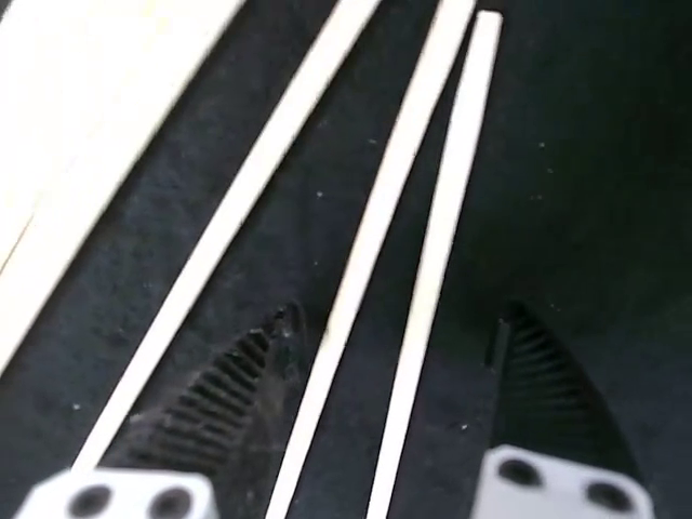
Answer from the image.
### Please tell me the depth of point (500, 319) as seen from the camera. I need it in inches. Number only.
4.8

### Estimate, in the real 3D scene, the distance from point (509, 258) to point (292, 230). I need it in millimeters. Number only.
54

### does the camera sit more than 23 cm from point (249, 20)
no

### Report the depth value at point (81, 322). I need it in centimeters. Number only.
13.0

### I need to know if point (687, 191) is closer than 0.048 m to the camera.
no

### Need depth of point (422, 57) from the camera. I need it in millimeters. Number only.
104

